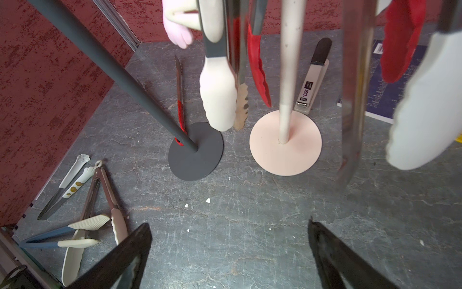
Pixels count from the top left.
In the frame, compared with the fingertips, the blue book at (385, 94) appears higher.
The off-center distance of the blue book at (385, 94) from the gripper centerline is 30.0cm to the right.
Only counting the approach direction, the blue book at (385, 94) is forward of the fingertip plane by 25.4cm.
